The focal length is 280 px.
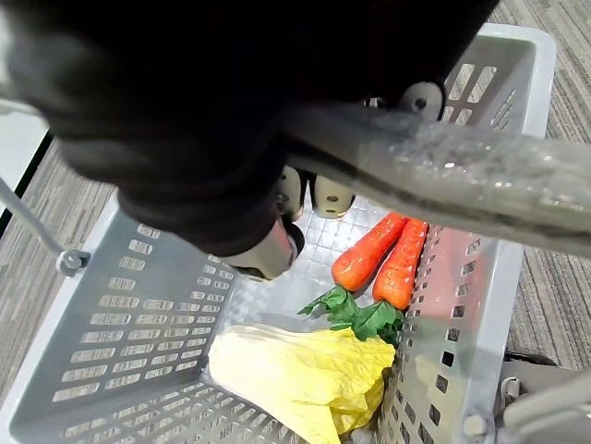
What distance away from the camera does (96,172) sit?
5.7 cm

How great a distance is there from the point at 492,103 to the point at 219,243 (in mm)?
242

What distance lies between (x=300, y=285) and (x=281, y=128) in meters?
0.317

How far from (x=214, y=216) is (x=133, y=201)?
0.018 m

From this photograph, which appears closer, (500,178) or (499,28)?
(500,178)

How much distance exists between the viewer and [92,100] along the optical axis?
0.045 metres

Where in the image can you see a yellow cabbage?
(296, 371)

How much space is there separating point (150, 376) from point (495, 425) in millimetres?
283

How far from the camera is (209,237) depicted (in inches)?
3.00

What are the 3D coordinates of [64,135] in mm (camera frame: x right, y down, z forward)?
(-42, -18, 52)

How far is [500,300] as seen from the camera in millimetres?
129

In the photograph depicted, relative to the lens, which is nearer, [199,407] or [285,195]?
[285,195]

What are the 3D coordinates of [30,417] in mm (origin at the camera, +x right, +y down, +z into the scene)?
(-175, 125, 183)

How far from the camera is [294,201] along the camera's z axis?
10.5 centimetres

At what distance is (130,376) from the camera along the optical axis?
0.842 feet

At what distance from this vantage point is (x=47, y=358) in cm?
18.9

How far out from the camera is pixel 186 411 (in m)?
0.261

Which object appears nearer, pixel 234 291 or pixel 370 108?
pixel 370 108
